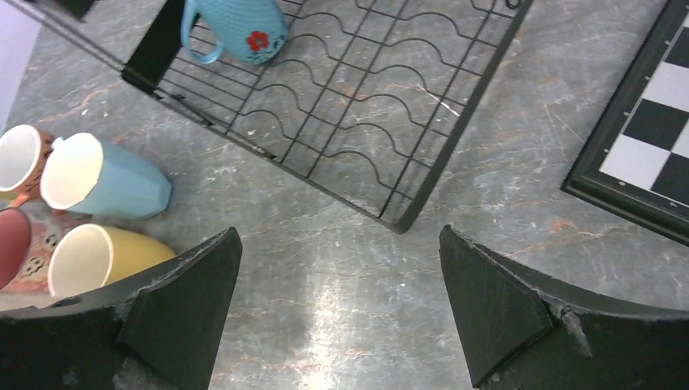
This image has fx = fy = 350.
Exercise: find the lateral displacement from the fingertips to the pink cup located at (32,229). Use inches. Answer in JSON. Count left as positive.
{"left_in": 12.3}
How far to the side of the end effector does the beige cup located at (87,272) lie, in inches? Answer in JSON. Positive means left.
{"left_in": 10.7}
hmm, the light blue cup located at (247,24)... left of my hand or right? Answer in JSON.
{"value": "left"}
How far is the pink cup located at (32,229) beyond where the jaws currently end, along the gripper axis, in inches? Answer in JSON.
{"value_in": 4.5}
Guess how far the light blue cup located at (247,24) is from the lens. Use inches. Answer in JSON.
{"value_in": 15.0}
